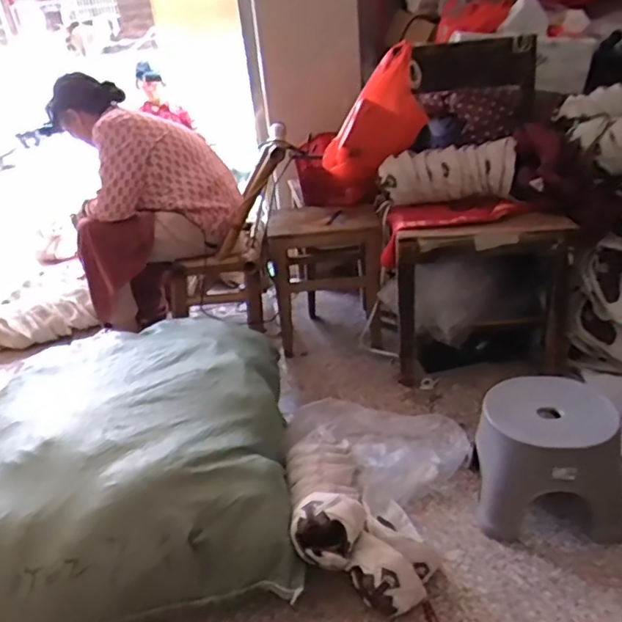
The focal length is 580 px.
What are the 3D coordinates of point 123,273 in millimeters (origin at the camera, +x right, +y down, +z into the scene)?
(-579, -117, 1800)

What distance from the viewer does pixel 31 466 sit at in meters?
1.005

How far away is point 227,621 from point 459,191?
1.268 meters

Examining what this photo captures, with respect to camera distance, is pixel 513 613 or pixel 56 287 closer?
pixel 513 613

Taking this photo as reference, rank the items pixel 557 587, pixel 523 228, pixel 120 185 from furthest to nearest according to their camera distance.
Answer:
pixel 120 185
pixel 523 228
pixel 557 587

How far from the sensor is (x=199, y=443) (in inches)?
42.43

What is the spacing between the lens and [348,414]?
1.456 meters

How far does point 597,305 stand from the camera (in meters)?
1.522

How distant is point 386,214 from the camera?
1.767 metres

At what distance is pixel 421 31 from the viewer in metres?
2.250

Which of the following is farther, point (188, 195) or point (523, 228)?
point (188, 195)

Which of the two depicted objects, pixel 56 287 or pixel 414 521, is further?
pixel 56 287

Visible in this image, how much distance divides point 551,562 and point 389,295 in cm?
82.3

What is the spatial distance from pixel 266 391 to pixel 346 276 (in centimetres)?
83.0

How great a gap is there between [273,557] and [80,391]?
0.529 metres

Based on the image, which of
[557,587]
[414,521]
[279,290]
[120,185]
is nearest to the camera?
[557,587]

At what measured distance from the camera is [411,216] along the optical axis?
1.655m

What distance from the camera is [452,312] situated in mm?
1597

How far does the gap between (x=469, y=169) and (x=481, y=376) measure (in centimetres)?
61.2

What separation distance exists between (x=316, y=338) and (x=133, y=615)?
1099mm

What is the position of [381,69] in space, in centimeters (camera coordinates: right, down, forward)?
(22.8, -77.8, 187.6)

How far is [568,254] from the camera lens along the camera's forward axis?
143.7 centimetres

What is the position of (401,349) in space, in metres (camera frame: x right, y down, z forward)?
(0.269, 0.114, 1.732)
